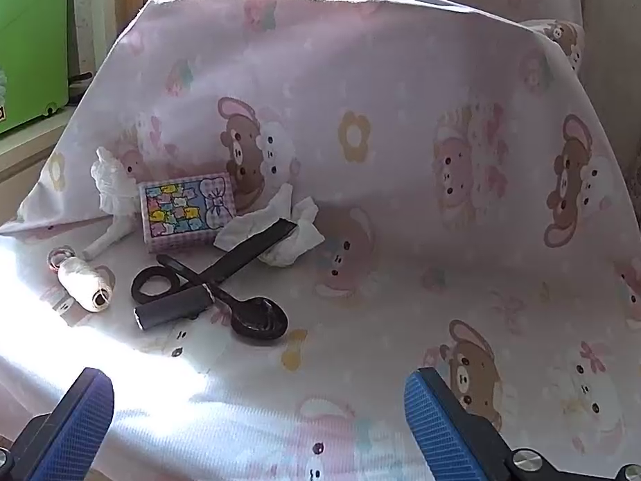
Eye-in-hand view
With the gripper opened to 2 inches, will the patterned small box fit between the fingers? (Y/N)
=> N
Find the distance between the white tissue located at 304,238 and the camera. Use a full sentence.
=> The camera is separated from the white tissue located at 304,238 by 12.2 inches.
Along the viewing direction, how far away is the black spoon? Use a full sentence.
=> The black spoon is at a depth of 10.3 inches.
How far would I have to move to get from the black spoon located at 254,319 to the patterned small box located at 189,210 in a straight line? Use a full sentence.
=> The vector from the black spoon located at 254,319 to the patterned small box located at 189,210 has a length of 4.5 inches.
